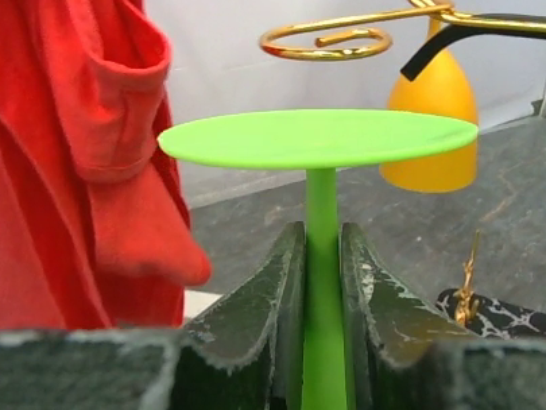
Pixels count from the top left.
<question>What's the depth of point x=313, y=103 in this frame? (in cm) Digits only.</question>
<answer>61.2</answer>
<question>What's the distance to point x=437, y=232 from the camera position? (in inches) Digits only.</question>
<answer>21.7</answer>
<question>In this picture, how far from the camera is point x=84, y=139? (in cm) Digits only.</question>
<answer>22.2</answer>
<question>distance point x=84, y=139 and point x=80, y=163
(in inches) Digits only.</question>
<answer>0.5</answer>
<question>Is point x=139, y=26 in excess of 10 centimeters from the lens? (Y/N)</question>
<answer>Y.</answer>
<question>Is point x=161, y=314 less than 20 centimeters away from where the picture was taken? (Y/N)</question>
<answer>N.</answer>
